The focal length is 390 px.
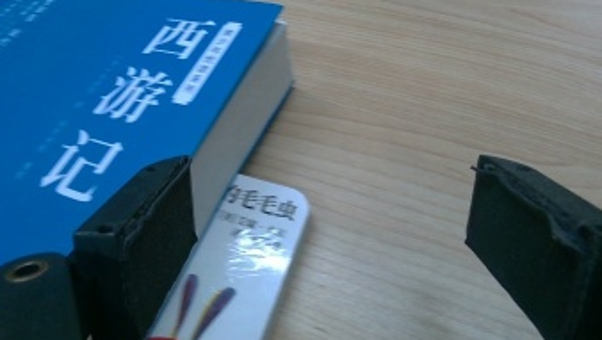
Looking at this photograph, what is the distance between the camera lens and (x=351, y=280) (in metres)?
0.14

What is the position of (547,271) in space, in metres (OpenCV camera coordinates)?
(0.042, 0.017, 0.066)

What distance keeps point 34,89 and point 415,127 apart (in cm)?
16.1

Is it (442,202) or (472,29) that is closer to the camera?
(442,202)

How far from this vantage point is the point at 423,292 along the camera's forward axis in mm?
139

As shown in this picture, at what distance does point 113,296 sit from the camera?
0.06 m

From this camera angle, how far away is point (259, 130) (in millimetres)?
172

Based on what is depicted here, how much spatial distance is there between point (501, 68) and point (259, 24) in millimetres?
119

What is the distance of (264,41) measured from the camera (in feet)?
0.50

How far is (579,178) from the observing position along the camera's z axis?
6.02 inches

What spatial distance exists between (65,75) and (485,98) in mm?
183

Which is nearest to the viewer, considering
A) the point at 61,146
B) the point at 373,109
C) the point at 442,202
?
the point at 61,146

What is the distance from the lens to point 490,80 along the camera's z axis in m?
0.18

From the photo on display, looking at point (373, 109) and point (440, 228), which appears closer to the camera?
point (440, 228)

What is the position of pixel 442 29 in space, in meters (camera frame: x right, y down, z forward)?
(0.076, -0.076, 0.205)

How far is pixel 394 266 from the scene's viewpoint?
145 millimetres

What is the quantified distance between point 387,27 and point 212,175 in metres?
0.13
